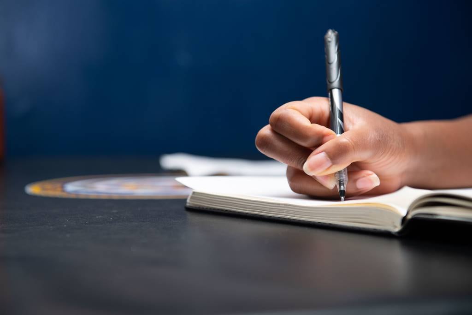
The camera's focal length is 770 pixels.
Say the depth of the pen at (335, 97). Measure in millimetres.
About 598 mm.

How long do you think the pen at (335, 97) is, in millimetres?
About 135 mm.

